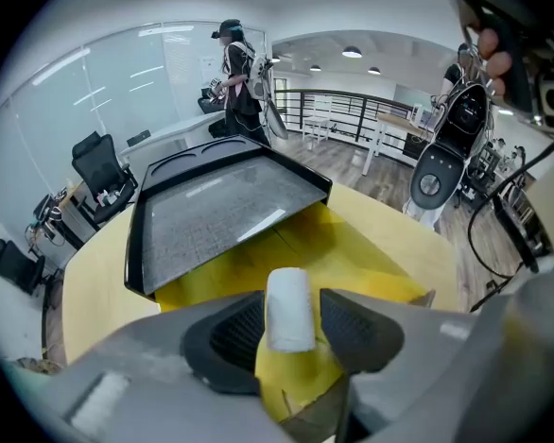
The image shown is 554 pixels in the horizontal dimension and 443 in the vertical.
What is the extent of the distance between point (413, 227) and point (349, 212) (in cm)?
12.3

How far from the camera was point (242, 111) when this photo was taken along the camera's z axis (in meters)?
0.98

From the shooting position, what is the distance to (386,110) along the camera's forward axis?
1.97 metres

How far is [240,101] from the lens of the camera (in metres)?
0.93

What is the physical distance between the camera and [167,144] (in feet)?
5.50

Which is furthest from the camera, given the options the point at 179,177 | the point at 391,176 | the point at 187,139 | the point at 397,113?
the point at 397,113

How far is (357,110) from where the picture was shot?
2034 millimetres

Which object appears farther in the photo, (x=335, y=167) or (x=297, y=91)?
(x=297, y=91)

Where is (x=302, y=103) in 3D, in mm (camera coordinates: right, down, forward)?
(483, -2484, 2441)

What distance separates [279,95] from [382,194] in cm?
351.1

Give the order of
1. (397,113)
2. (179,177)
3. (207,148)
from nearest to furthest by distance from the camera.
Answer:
(179,177), (207,148), (397,113)

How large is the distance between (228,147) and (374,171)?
2.13 metres

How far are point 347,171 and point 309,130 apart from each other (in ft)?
5.57

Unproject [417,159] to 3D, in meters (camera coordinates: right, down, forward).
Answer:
(2.496, -1.125, 1.745)

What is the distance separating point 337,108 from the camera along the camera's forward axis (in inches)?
91.21

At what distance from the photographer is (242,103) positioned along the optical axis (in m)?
0.94

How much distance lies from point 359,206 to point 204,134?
2603mm

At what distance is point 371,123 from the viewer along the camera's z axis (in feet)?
6.37

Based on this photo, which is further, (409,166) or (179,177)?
(409,166)

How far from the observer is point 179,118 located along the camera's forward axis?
1.62 metres

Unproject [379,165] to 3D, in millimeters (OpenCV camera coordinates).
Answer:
(1549, -854, 1774)

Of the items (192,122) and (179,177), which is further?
(192,122)

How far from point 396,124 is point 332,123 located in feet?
5.98
